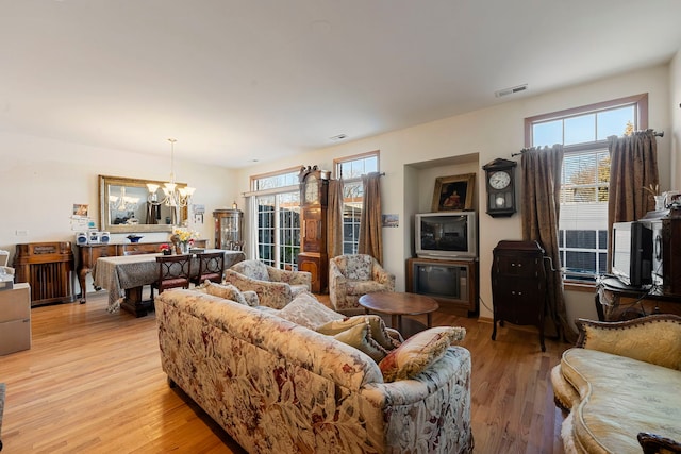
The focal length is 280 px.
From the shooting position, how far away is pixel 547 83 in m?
3.03

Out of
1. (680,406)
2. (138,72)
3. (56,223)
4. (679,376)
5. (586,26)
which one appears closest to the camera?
(680,406)

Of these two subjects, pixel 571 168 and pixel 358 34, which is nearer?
pixel 358 34

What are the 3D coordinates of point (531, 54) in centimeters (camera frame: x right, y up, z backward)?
(171, 154, -251)

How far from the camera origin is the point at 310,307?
1.95m

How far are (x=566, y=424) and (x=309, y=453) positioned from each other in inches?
47.2

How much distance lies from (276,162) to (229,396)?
216 inches

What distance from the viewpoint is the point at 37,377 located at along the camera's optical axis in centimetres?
237

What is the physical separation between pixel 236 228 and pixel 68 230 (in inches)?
116

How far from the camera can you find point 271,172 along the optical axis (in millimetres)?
6516

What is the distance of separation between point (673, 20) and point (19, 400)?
5.64 m

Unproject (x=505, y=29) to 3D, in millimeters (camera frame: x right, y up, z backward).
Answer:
(1287, 1539, -2176)

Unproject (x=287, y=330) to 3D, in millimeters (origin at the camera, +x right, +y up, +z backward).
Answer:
(-237, -465, -1262)

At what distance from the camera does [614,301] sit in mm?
2037

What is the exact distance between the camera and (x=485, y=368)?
8.23 ft

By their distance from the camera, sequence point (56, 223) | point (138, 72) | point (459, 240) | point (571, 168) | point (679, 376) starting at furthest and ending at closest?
point (56, 223) → point (459, 240) → point (571, 168) → point (138, 72) → point (679, 376)

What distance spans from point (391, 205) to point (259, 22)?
3.12 meters

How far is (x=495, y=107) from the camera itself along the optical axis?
361 centimetres

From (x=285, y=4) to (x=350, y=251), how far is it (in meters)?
3.90

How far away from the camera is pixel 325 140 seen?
4980 millimetres

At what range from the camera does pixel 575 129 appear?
10.6 ft

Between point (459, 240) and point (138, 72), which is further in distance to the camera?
point (459, 240)

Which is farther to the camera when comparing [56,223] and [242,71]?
[56,223]
